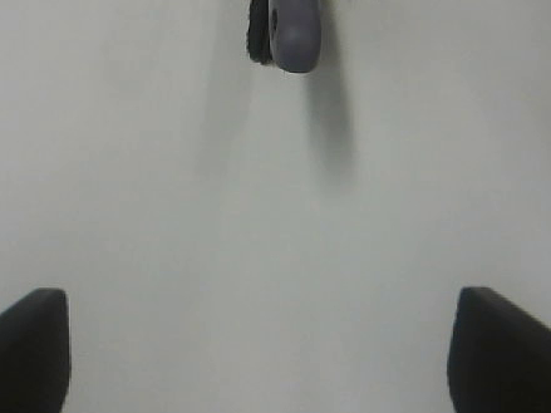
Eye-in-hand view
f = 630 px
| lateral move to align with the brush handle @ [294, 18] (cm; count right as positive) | +2.2 |
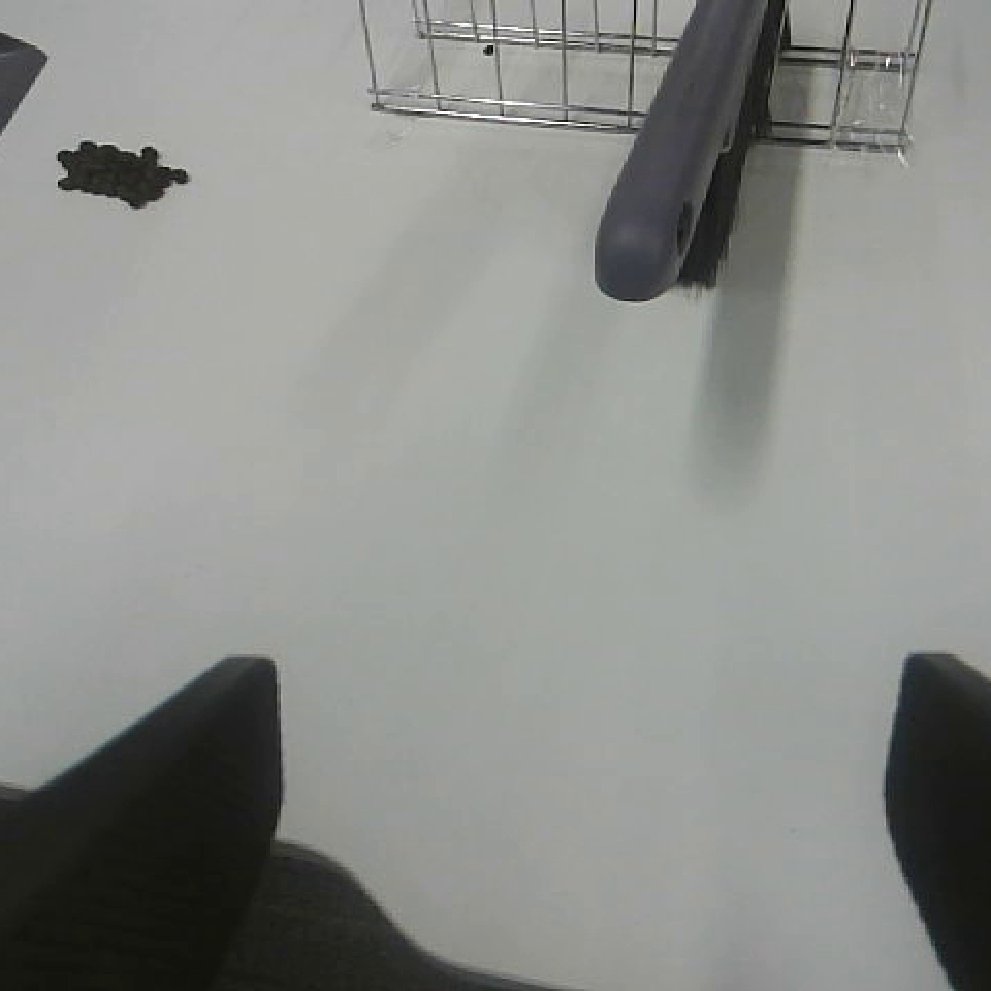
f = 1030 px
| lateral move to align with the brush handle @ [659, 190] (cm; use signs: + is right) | +2.9 |
